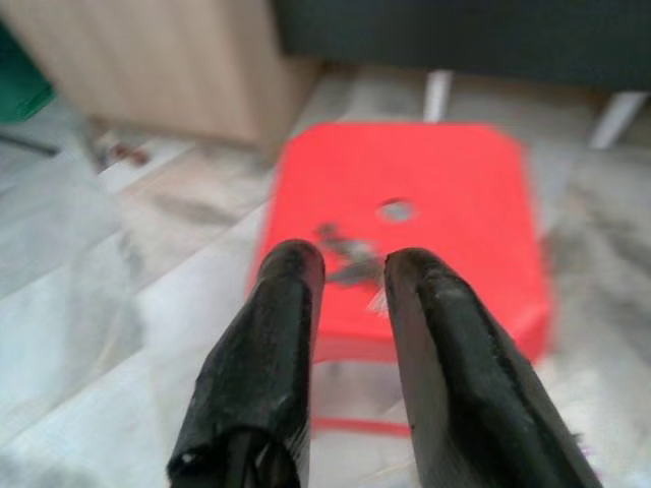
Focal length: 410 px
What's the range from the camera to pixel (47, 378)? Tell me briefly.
Roughly 80.3 centimeters from the viewpoint.

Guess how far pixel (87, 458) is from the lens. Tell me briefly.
That's 71.3 centimeters.

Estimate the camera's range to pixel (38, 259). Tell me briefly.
That's 95.5 centimeters.

